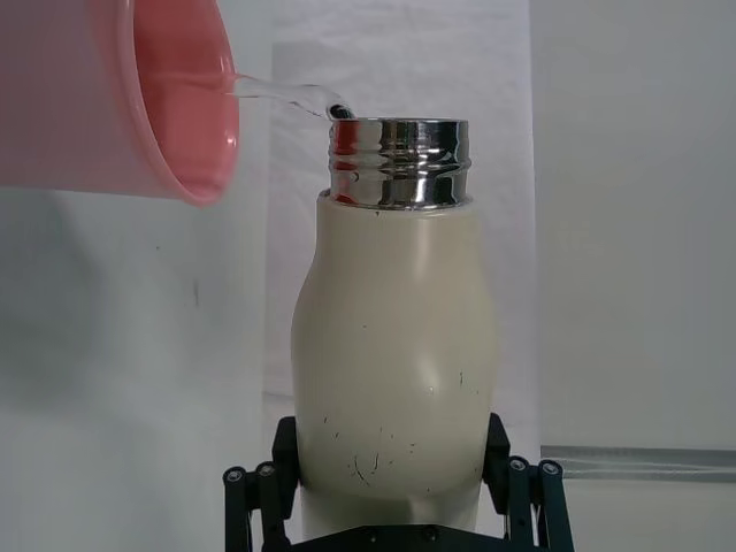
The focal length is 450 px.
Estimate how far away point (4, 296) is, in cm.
16.1
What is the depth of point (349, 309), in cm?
12.2
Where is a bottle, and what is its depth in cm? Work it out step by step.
Location: (395, 336)
Endpoints: (292, 330), (493, 320)
Span in the image = sqrt((493 - 292)**2 + (330 - 320)**2) = 201 px
Physical span ~ 5.9 cm
Distance = focal length * physical span / span in the image = 450 * 5.9 / 201 = 13.2 cm
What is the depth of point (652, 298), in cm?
75.4
